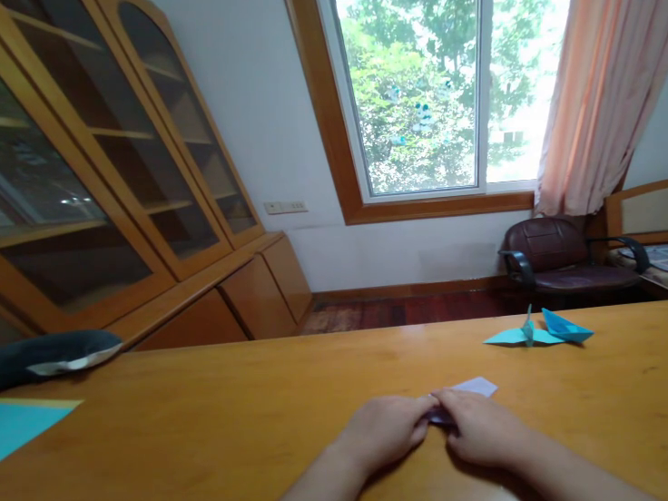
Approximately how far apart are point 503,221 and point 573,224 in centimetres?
40.8

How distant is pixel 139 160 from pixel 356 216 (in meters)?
1.178

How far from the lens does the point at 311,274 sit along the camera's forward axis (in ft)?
6.756

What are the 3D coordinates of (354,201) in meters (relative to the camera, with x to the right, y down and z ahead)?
(0.127, -0.372, 1.701)

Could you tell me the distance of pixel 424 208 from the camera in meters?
1.720

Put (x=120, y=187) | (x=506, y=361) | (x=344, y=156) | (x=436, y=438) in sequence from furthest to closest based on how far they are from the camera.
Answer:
(x=344, y=156), (x=120, y=187), (x=506, y=361), (x=436, y=438)

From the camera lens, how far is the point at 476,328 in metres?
0.520

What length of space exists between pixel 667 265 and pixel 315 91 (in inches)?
80.21

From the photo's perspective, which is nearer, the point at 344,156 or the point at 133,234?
the point at 133,234

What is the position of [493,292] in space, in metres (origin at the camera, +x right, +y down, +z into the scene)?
(1.055, 0.372, 1.689)

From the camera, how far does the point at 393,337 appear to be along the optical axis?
557 millimetres

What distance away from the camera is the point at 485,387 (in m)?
0.375

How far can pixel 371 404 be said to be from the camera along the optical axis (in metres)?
0.340

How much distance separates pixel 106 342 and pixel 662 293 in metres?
2.002

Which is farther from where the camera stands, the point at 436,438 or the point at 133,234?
the point at 133,234

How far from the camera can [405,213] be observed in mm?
1743

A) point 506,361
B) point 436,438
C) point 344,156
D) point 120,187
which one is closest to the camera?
point 436,438

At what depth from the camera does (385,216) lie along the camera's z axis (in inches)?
69.65

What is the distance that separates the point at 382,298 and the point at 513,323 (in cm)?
147.3

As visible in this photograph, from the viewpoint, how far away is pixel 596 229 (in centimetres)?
138.0

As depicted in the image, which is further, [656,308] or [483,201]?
[483,201]

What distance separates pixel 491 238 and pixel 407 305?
801 millimetres

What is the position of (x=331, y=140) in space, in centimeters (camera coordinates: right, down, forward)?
(0.6, -75.2, 160.7)
